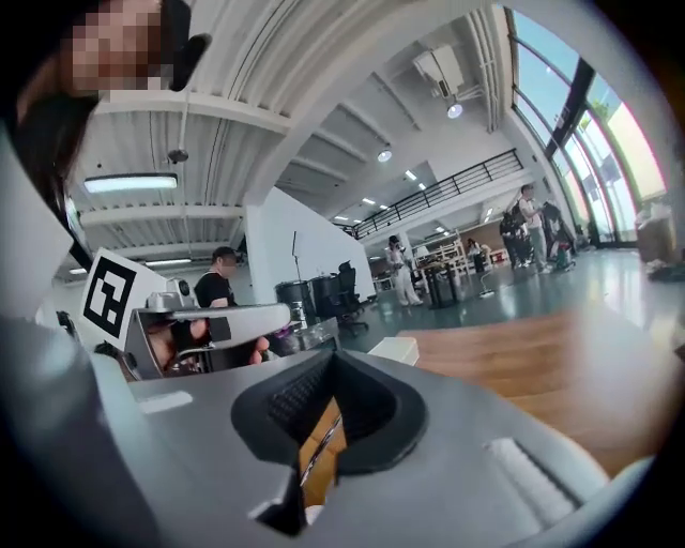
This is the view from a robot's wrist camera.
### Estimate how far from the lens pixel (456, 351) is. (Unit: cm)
49.4 centimetres.

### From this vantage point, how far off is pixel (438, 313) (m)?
2.293 metres.

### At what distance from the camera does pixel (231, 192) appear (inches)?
86.6 inches.

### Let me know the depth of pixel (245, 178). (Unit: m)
2.021 metres.

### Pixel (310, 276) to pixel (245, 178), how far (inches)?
85.7 inches.

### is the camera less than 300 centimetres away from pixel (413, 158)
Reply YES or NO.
NO.

